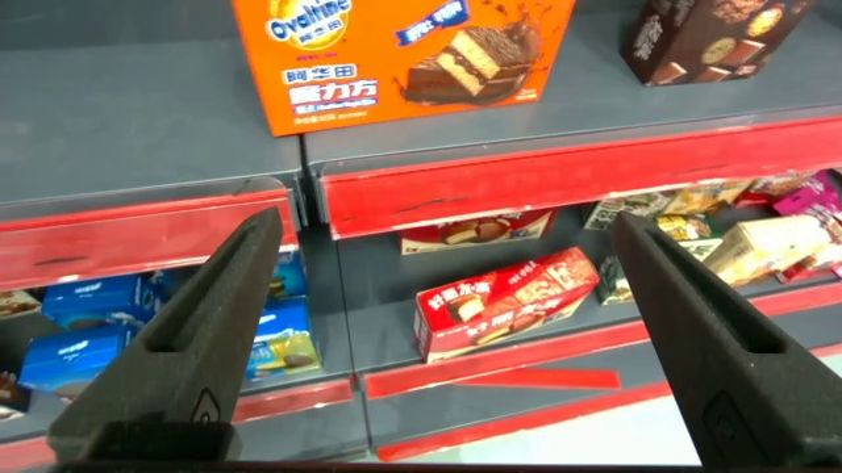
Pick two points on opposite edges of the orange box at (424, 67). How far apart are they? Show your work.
Actual size ≈ 17.4 cm
Edges: (251, 67), (550, 67)
Size in the image = 550 - 251 = 299 px
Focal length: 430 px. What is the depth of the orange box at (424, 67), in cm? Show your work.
Depth = focal length × actual size / size in the image = 430 × 17.4 / 299 = 25.0 cm
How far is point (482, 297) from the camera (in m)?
0.541
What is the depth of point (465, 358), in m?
0.614
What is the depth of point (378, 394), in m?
0.611
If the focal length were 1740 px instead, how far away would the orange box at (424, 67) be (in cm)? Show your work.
Depth = focal length × actual size / size in the image = 1740 × 17.4 / 299 = 101.3 cm
